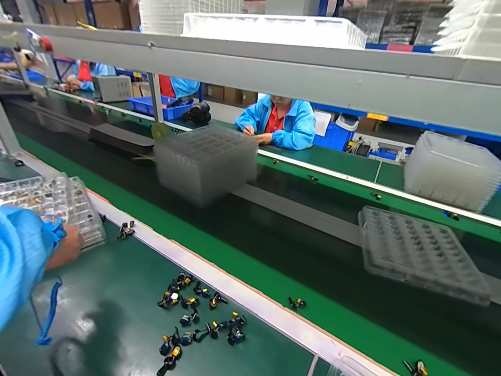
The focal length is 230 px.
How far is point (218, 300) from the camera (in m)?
0.471
